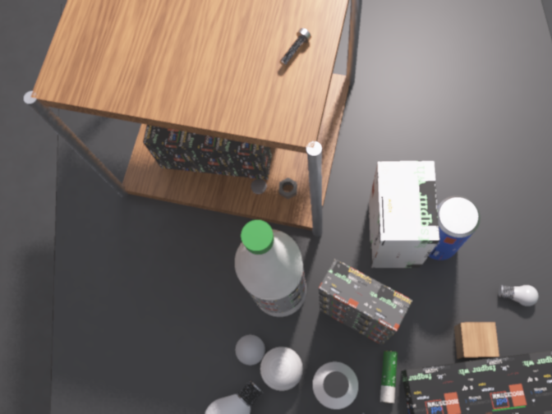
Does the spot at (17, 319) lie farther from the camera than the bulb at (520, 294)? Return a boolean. True
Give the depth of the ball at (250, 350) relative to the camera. About 78.3 cm.
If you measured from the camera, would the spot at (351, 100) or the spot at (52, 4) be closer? The spot at (351, 100).
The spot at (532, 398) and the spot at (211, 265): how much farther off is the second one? About 13.7 cm.
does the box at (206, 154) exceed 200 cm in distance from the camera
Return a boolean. False
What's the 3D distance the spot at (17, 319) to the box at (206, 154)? About 104.0 cm.
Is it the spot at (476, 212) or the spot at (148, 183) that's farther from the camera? The spot at (148, 183).
